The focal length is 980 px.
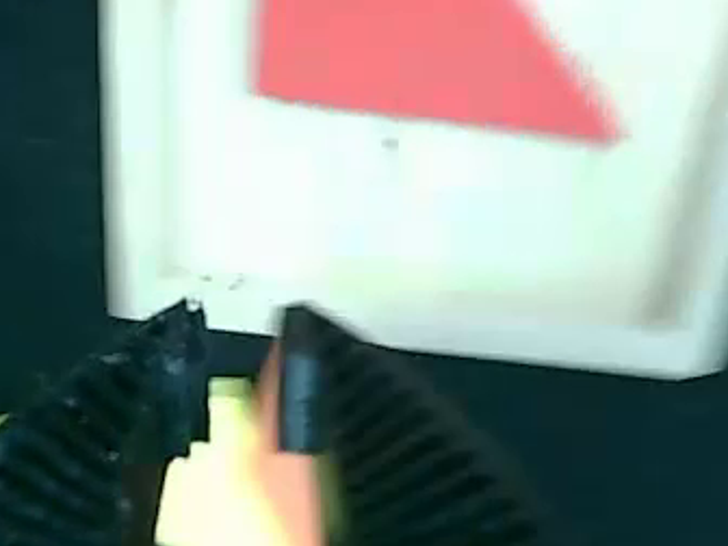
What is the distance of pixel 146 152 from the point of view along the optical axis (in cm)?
19.1

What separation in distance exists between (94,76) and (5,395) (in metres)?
0.082

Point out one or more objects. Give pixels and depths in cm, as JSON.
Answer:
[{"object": "square wooden tray", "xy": [144, 27], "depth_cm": 17.7}, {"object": "red triangle", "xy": [393, 5], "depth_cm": 17.4}]

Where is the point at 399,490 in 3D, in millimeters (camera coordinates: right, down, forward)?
(3, 22, 101)

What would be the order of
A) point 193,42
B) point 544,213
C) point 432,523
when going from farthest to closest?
point 544,213
point 193,42
point 432,523

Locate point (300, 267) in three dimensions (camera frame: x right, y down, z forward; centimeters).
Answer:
(-1.3, -0.1, 20.7)

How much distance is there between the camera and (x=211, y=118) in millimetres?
188

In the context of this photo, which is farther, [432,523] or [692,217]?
[692,217]

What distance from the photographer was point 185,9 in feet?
0.578

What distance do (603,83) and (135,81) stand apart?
0.293 ft

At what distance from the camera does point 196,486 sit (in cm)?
23.6

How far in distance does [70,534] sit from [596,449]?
17.1 centimetres

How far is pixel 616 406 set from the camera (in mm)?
234

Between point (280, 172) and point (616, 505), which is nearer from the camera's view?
point (280, 172)

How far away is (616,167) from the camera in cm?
20.0

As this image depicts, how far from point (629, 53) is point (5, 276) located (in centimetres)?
13.4

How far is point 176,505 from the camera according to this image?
23.8cm

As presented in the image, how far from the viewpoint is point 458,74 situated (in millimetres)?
183
